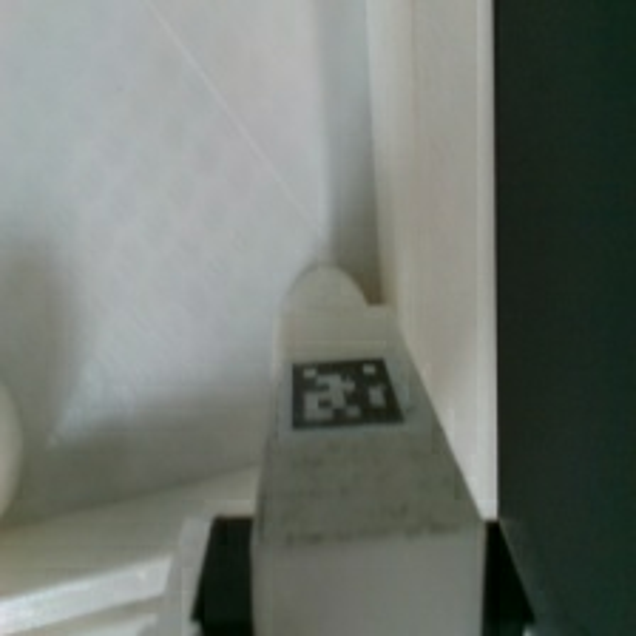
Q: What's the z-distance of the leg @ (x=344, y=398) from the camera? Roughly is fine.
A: The distance from the camera to the leg @ (x=344, y=398) is 81 mm.
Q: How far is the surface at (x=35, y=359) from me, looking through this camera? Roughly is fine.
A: The surface at (x=35, y=359) lies at roughly 141 mm from the camera.
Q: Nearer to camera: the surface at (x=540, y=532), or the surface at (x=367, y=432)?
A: Looking at the surface at (x=540, y=532) and the surface at (x=367, y=432), what sits nearer the lens is the surface at (x=367, y=432).
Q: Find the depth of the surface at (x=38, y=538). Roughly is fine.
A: The range from the camera to the surface at (x=38, y=538) is 142 mm.
